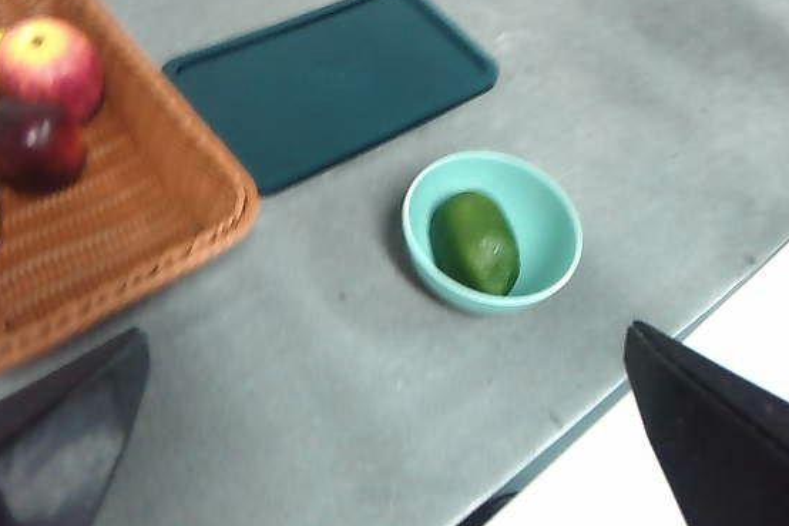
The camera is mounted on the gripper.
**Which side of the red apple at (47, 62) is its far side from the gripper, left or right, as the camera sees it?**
left

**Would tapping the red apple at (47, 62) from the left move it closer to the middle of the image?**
yes

